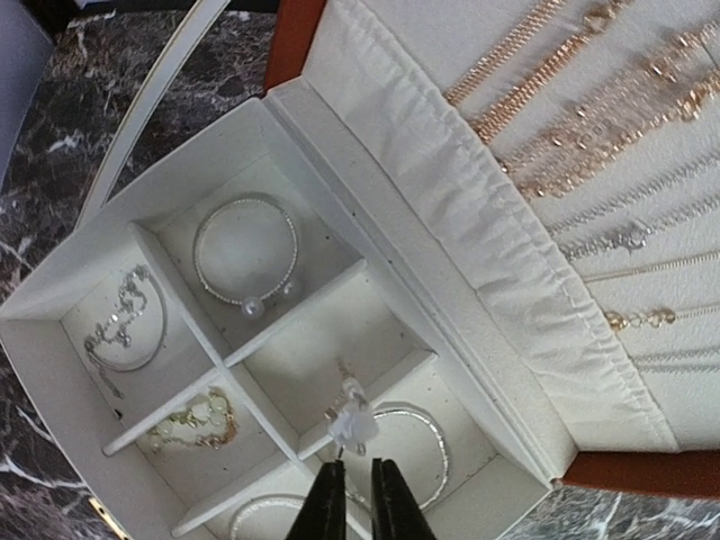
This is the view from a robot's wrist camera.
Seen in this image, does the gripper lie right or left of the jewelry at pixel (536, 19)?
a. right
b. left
b
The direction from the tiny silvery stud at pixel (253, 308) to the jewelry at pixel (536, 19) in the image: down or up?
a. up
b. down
a
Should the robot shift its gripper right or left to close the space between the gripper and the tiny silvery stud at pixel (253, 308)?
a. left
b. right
a
